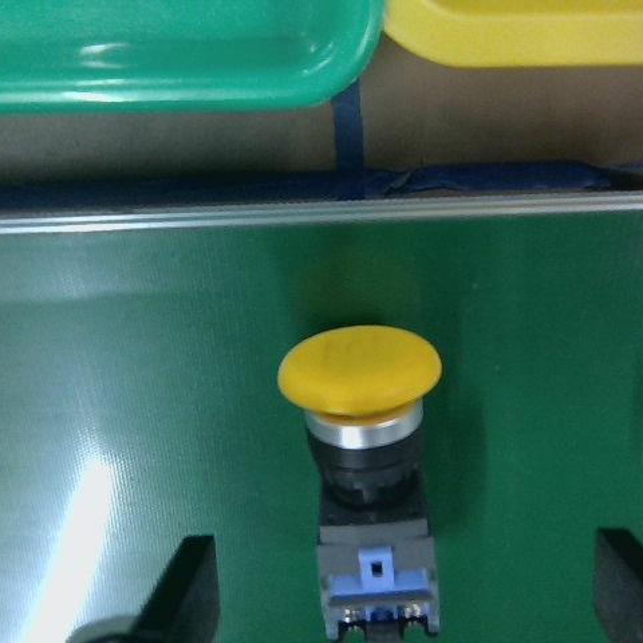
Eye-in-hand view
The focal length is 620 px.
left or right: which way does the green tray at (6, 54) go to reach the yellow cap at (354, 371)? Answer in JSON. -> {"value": "right"}
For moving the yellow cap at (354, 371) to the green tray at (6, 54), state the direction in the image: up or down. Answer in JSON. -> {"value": "up"}
